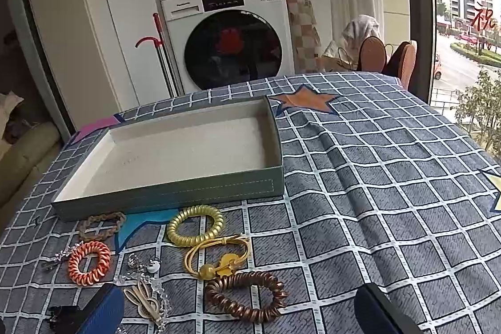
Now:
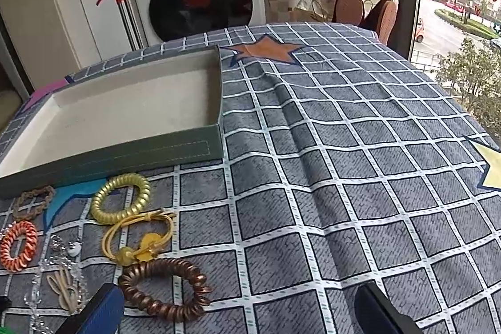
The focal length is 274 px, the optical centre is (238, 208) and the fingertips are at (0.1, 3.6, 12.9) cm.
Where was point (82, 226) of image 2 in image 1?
[159, 247]
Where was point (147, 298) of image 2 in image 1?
[233, 304]
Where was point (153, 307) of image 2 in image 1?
[238, 312]
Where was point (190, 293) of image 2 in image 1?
[268, 299]
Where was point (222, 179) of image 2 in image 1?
[285, 212]
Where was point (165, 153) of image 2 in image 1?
[233, 189]
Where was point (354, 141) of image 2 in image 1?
[388, 179]
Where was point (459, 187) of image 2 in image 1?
[475, 212]
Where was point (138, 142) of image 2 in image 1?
[207, 179]
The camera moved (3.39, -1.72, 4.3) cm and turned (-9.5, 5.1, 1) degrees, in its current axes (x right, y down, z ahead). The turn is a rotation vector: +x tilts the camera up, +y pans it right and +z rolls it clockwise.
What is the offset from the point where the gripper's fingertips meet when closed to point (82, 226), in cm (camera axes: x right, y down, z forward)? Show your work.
In image 1: (159, 247)
Lens distortion: too large to triangulate
Estimated depth ≈ 20.2 cm
Right of the camera ≈ -13.0 cm
Down from the camera ≈ 1.5 cm
Offset = (right, down, depth) − fingertips = (-13.0, 1.5, 20.2) − (0.1, 3.6, 12.9) = (-13.1, -2.1, 7.3) cm
Between the fingers? no
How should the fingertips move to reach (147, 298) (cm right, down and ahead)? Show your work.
In image 1: (233, 304)
Lens distortion: too large to triangulate
Estimated depth ≈ 14.7 cm
Right of the camera ≈ -5.3 cm
Down from the camera ≈ 5.3 cm
Offset = (right, down, depth) − fingertips = (-5.3, 5.3, 14.7) − (0.1, 3.6, 12.9) = (-5.4, 1.7, 1.8) cm
Between the fingers? no
